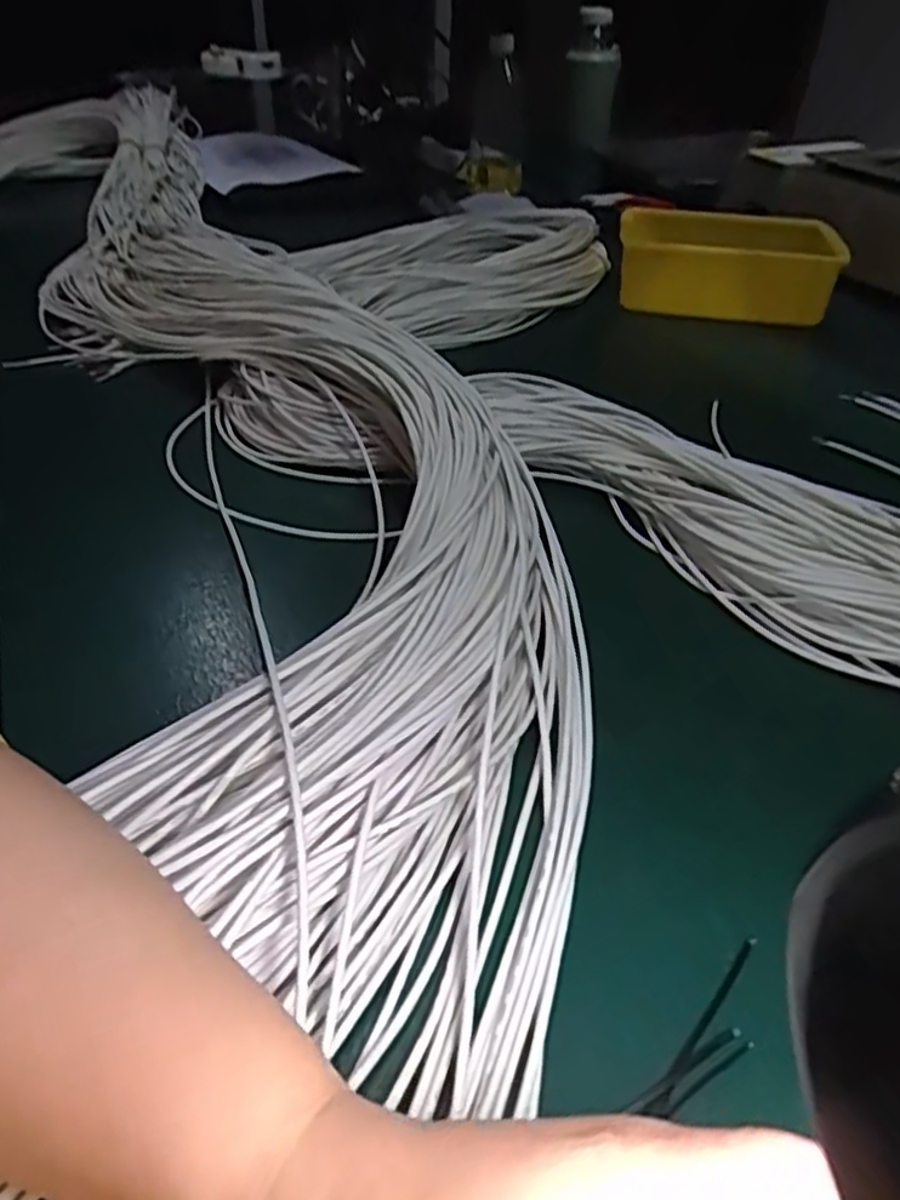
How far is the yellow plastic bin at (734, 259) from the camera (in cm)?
78.6
